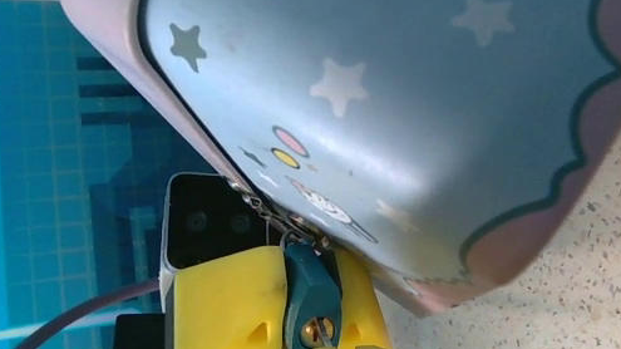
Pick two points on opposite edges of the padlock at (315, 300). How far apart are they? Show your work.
Real size ~ 1.2 cm
Edges: (289, 300), (340, 300)
Size in pixels = 340 - 289 = 51 px
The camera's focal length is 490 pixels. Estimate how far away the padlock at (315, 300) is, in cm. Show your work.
Distance = focal length * real size / size in pixels = 490 * 1.2 / 51 = 11.5 cm
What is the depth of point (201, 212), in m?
0.20
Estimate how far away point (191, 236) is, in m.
0.20
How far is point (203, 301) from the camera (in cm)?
12.1
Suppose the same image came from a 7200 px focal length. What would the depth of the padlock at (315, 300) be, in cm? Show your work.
Distance = focal length * real size / size in pixels = 7200 * 1.2 / 51 = 169.4 cm
